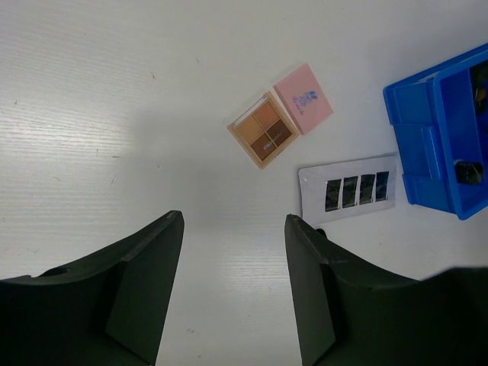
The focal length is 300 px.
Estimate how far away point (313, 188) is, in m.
0.407
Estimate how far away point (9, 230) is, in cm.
29.8
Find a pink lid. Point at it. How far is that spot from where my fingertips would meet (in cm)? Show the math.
Where the fingertips would meet: at (231, 219), depth ≈ 14.9 cm
Pink lid: at (300, 93), depth ≈ 37.6 cm
Ahead = object depth − fingertip depth = 37.6 − 14.9 = 22.7 cm
Right of the fingertips ≈ 7.7 cm
Down from the fingertips ≈ -13.3 cm
Total distance = √(ahead² + right² + down²) = √(22.7² + 7.7² + (-13.3)²) = 27.4 cm
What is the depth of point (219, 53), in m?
0.340
